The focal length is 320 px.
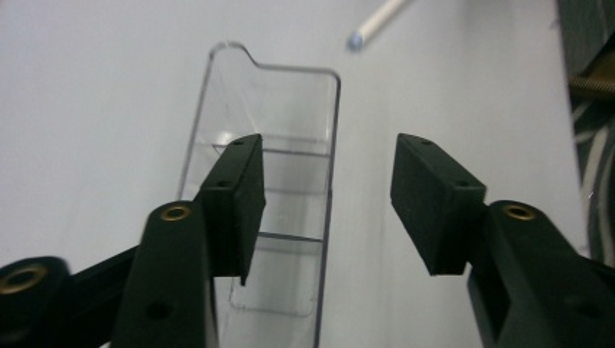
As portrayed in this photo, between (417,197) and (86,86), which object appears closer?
(417,197)

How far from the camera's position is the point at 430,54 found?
0.264 meters

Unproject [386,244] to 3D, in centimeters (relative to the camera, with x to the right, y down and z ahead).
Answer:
(5.5, 4.9, 21.8)

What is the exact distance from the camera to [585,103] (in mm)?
313

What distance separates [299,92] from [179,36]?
12.5 centimetres

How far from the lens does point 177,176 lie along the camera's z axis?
0.792ft

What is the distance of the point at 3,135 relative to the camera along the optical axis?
25.6cm

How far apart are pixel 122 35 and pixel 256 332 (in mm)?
278

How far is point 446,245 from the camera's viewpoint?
0.082m

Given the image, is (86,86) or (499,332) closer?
(499,332)

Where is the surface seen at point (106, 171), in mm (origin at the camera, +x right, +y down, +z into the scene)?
(-157, -2, 244)

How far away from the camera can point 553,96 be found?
246mm

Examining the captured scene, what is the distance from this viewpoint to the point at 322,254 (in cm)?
21.8

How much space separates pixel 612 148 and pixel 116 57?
0.455 m

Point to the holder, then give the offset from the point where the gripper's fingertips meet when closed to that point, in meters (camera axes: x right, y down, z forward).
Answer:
[280,137], offset (-0.026, -0.025, 0.140)

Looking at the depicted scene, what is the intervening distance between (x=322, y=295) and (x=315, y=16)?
0.767ft

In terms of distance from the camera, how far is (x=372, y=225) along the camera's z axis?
8.77 inches

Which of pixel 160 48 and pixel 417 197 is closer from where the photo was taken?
pixel 417 197
